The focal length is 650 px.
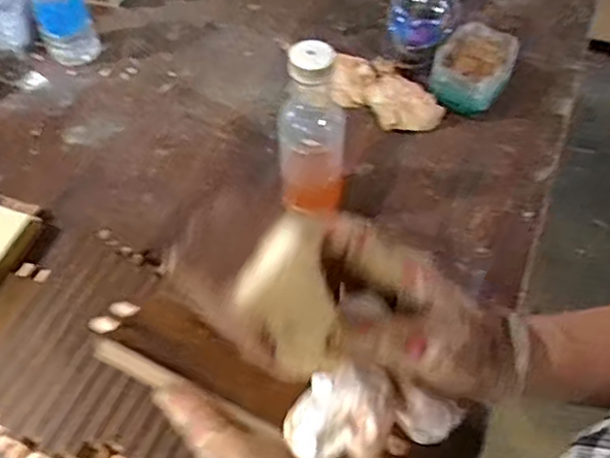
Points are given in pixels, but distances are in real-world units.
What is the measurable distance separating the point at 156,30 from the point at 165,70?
0.117 metres

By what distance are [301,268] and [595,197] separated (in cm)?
150.2

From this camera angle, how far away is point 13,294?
0.633 meters

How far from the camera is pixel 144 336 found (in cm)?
40.3

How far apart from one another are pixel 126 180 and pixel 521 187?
443 mm

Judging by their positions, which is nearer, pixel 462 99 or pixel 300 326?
pixel 300 326

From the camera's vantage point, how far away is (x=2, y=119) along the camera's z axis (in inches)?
31.35

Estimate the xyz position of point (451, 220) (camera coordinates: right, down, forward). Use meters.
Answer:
(0.158, -0.009, 0.703)

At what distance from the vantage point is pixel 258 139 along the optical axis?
786 mm

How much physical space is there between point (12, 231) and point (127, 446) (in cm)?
27.4

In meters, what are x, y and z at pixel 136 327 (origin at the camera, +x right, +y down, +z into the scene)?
(-0.105, 0.061, 0.406)

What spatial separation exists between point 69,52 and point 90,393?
475 mm

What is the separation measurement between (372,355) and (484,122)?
0.534m

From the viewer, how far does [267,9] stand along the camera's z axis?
89.7cm

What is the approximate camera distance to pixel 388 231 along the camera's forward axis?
0.686 metres

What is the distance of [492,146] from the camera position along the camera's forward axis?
0.753 metres

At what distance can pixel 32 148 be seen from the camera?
773 millimetres

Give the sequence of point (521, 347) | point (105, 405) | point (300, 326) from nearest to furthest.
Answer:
point (300, 326) → point (521, 347) → point (105, 405)

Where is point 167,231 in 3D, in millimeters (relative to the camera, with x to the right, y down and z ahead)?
(-147, 3, 699)

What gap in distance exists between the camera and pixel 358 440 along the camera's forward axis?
0.295m

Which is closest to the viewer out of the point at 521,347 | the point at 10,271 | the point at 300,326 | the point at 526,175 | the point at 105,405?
the point at 300,326

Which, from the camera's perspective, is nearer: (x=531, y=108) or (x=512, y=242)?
(x=512, y=242)

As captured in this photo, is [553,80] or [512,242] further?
[553,80]
